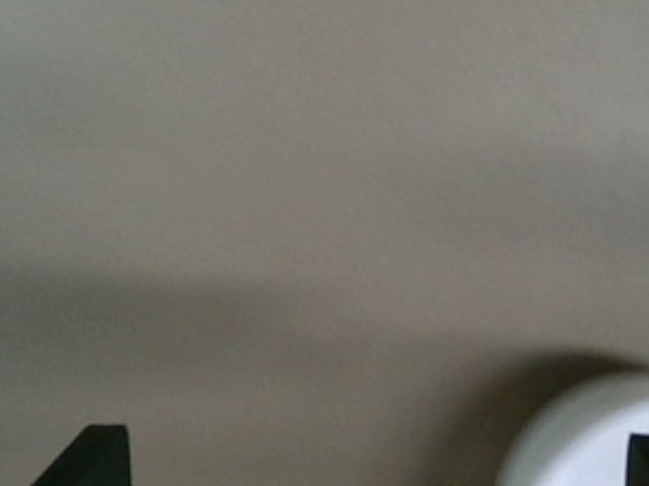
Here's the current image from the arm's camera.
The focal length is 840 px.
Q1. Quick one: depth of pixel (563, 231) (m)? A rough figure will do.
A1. 0.27 m.

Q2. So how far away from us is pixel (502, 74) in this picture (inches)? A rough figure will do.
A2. 11 in.

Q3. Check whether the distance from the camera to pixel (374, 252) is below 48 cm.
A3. Yes.

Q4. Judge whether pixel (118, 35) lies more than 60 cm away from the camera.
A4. No.

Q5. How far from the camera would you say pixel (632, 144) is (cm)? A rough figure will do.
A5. 27 cm.

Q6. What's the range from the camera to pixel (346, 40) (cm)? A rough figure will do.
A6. 26 cm.

